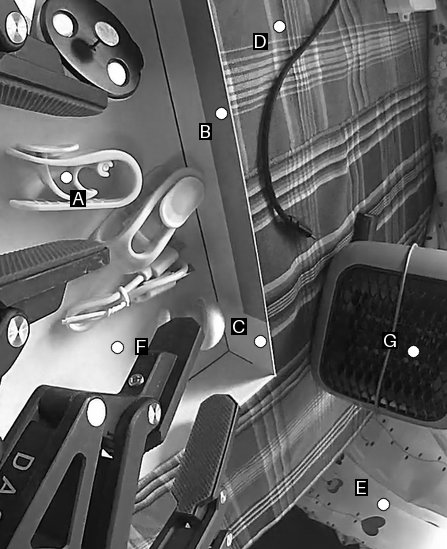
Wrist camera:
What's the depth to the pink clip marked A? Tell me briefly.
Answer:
13.6 cm from the camera.
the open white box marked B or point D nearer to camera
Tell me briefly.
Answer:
The open white box marked B is the nearer one.
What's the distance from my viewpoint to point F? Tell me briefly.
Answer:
Roughly 18.8 cm from the viewpoint.
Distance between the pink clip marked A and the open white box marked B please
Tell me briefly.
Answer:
Roughly 6.4 cm.
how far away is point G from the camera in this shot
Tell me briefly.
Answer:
Estimated at 24.4 cm.
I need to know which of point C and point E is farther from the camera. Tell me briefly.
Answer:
Point E, it's more distant.
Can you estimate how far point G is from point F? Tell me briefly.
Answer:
Just about 17.8 cm.
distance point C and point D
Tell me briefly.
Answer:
Estimated: 17.1 cm.
